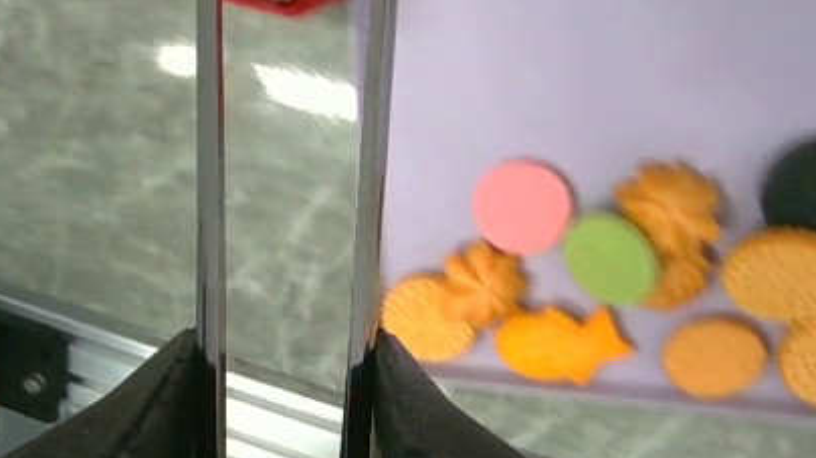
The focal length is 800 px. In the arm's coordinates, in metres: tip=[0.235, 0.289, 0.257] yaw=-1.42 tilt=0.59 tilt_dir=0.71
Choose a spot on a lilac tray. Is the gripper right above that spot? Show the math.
Lilac tray: at (592, 43)
Where the gripper would land: (485, 106)
Offset right in the picture ≈ 0.042 m
Offset up in the picture ≈ 0.030 m
Picture right, in the arm's axes = (cos(yaw), sin(yaw)) = (cos(-1.42), sin(-1.42)) = (0.150, -0.989)
Picture up, in the arm's axes = (-sin(yaw), cos(yaw)) = (0.989, 0.150)
Move = offset right * picture right + offset up * picture up = 0.042 * (0.150, -0.989) + 0.030 * (0.989, 0.150) = (0.036, -0.037) m
New position = tip + move = (0.235, 0.289) + (0.036, -0.037) = (0.271, 0.252) m
Length of the move = sqrt(0.036^2 + (-0.037)^2) = 0.052 m
Lined up (within 0.02 m)? 0.052 >= 0.02, so no
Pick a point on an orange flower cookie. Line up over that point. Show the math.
Orange flower cookie: at (485, 277)
Where the gripper would land: (485, 106)
Offset right in the picture ≈ 0.008 m
Offset up in the picture ≈ -0.077 m
Picture right, in the arm's axes = (cos(yaw), sin(yaw)) = (cos(-1.42), sin(-1.42)) = (0.150, -0.989)
Picture up, in the arm's axes = (-sin(yaw), cos(yaw)) = (0.989, 0.150)
Move = offset right * picture right + offset up * picture up = 0.008 * (0.150, -0.989) + (-0.077) * (0.989, 0.150) = (-0.075, -0.019) m
New position = tip + move = (0.235, 0.289) + (-0.075, -0.019) = (0.160, 0.270) m
Length of the move = sqrt((-0.075)^2 + (-0.019)^2) = 0.077 m
Lined up before moving (within 0.02 m)? 0.077 >= 0.02, so no
